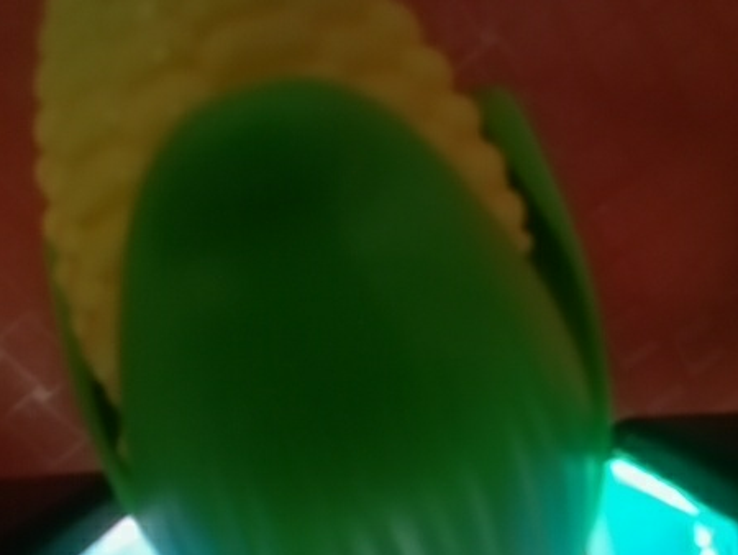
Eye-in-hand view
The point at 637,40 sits 6.8cm from the camera.
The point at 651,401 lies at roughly 8.3cm from the camera.
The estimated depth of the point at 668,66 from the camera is 6.9cm.
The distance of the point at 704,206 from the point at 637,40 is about 2.5cm.
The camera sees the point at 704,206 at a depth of 7.5cm.
